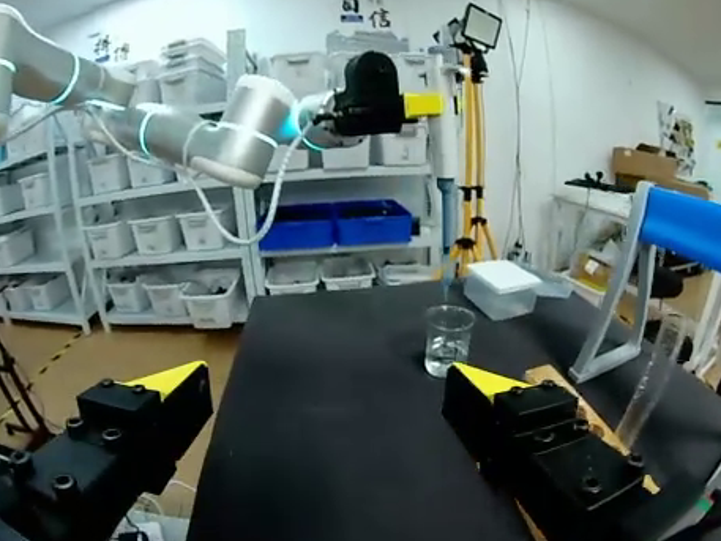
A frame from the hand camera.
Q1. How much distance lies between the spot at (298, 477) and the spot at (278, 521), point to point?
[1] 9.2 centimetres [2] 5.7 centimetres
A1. 2

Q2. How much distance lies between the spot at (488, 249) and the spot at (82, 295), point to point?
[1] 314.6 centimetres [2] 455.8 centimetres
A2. 1

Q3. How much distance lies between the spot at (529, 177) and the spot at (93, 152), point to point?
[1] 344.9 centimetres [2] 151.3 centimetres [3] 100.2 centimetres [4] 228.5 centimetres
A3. 1

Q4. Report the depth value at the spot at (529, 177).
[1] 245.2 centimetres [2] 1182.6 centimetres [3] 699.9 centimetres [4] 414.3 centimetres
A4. 1

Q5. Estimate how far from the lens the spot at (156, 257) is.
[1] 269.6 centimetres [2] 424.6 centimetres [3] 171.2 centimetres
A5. 3

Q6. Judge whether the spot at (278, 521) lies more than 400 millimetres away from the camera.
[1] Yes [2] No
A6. 2

